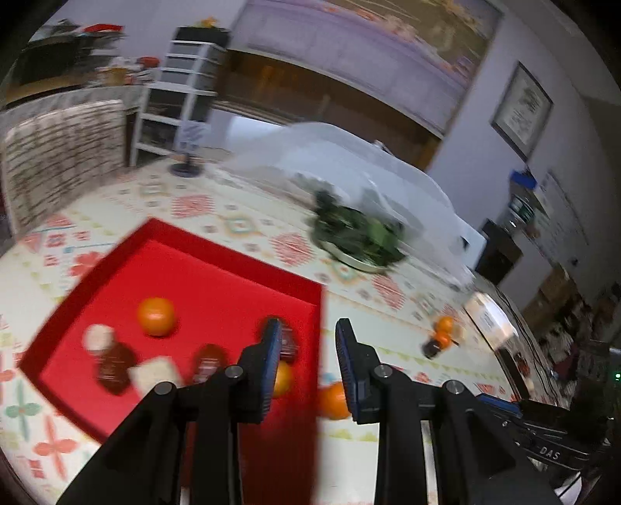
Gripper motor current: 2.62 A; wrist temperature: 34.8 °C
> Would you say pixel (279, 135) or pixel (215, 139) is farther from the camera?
Pixel (215, 139).
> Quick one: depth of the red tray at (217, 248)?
Approx. 10.1 in.
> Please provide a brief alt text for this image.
A robot gripper's view of a household table and the room beyond it.
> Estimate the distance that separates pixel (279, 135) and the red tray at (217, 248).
Approx. 14.1 in.
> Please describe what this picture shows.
A black two-fingered gripper is positioned over a table with a patterned cloth, on which various items are laid out in a cluttered room.
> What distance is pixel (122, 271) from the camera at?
Approx. 7.9 in.
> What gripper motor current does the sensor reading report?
2.62 A
